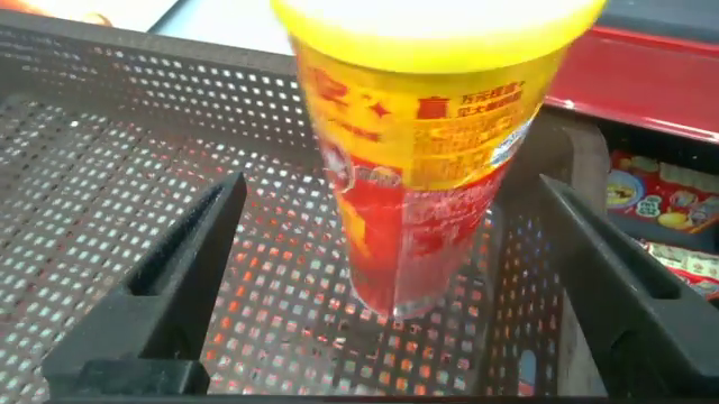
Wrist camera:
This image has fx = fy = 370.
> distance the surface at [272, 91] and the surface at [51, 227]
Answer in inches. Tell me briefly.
Around 8.1 in, point to point.
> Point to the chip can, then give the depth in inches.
[416, 146], 2.9 in
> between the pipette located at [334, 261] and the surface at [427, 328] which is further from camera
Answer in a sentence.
The camera can't see the pipette from here.
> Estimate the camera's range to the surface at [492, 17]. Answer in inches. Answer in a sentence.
It's 2.0 in away.
